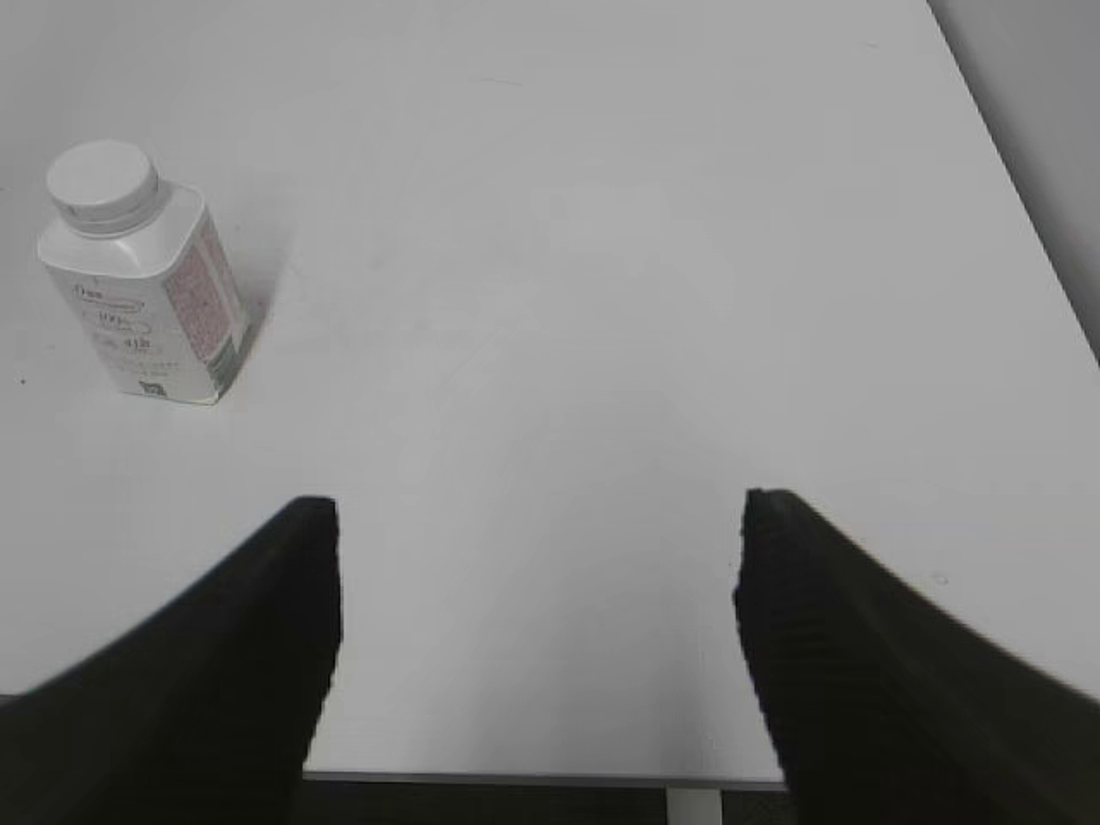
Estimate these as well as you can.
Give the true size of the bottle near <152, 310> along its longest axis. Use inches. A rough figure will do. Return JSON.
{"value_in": 5}
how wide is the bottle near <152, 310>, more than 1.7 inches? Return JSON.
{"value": true}
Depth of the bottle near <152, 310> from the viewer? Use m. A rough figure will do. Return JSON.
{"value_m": 0.36}
